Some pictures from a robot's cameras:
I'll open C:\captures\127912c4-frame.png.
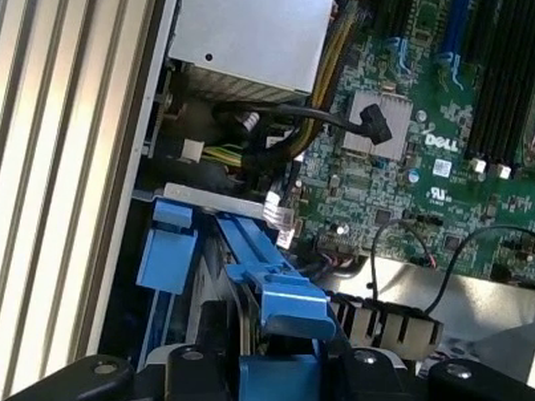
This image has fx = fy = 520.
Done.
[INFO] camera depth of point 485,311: 43.6 centimetres
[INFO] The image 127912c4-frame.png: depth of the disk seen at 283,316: 12.4 centimetres
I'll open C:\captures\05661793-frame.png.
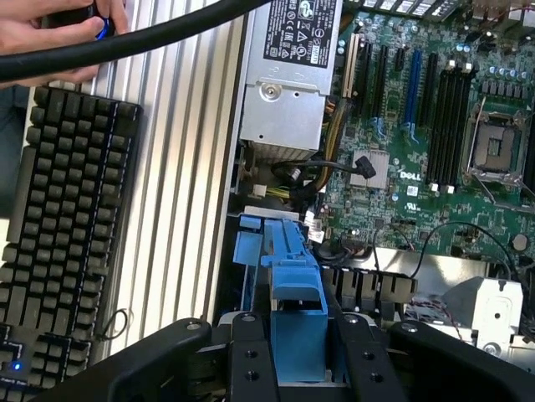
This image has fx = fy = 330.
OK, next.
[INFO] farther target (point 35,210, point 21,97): point 21,97
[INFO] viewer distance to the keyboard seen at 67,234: 38.7 centimetres
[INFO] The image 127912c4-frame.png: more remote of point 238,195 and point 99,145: point 99,145
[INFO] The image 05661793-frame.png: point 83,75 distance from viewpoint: 39.8 centimetres
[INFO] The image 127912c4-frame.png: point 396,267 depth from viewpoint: 41.2 centimetres
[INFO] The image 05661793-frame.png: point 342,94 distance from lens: 39.6 centimetres
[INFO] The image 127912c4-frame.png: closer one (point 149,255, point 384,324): point 149,255
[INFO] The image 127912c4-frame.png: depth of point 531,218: 42.1 centimetres
